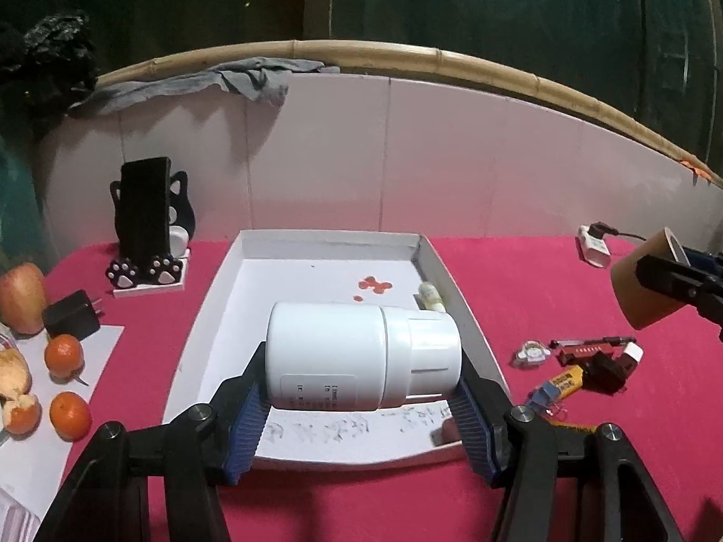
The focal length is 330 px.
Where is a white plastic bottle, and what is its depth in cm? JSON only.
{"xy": [358, 355], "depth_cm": 8.9}
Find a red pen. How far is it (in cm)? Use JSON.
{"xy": [610, 340], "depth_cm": 30.3}
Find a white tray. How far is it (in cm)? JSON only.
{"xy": [214, 318], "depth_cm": 29.9}
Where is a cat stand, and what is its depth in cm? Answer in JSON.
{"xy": [146, 237], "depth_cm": 33.9}
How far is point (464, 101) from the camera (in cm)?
41.9
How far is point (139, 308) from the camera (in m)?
0.315
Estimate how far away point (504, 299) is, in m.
0.385
